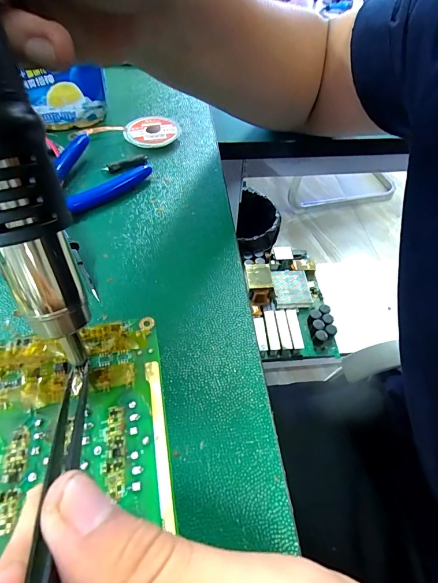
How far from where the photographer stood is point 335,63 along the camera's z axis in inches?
11.45

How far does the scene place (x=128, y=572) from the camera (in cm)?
6.6

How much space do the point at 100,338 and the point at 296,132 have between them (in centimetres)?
30.1

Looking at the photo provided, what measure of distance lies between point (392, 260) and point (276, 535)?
1380 mm

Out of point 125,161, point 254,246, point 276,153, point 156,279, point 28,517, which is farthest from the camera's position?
point 254,246

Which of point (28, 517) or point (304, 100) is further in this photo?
point (304, 100)

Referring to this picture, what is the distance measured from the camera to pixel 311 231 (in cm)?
145.1

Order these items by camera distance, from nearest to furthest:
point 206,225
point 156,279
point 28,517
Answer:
point 28,517 → point 156,279 → point 206,225

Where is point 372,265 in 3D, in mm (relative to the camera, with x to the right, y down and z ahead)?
(609, -102, 1348)

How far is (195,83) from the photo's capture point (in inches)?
8.63

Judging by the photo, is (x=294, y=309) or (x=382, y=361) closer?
(x=382, y=361)

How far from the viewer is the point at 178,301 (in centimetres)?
22.0

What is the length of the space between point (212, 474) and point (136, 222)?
183 mm

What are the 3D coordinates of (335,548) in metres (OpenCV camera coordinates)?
(0.099, 0.219, 0.290)

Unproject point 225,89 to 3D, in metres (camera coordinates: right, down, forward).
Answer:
(0.005, -0.144, 0.242)

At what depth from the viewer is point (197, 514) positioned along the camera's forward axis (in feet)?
0.489

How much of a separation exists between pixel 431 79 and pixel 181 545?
285mm

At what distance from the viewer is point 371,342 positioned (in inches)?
48.20

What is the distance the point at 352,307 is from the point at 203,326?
4.010ft

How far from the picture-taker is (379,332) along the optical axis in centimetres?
122.7

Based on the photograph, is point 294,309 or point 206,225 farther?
point 294,309

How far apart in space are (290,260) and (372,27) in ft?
2.557

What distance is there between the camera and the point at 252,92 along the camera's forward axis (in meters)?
0.262
